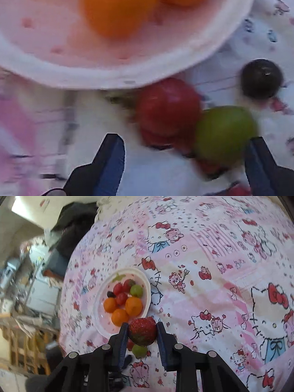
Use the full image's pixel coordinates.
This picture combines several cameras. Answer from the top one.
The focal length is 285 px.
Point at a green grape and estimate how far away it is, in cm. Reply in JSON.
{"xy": [226, 134], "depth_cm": 12.6}
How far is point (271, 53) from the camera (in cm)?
17.3
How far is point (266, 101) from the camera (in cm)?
16.0
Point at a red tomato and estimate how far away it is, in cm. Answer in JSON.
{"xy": [168, 106], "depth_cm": 12.9}
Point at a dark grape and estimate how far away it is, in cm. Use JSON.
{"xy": [261, 79], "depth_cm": 15.5}
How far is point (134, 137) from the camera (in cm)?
13.9
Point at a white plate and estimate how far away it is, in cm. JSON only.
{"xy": [228, 23], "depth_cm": 15.4}
